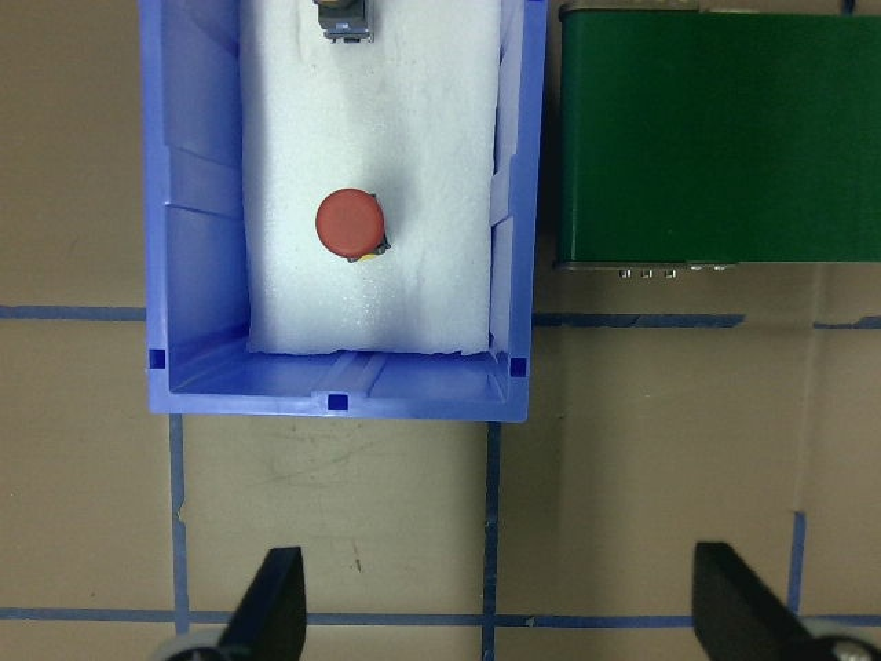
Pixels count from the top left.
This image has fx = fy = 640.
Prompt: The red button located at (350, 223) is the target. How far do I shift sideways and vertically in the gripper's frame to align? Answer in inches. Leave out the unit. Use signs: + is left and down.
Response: (2.6, -3.7)

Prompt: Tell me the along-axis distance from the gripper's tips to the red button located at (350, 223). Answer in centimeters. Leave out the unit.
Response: 20.2

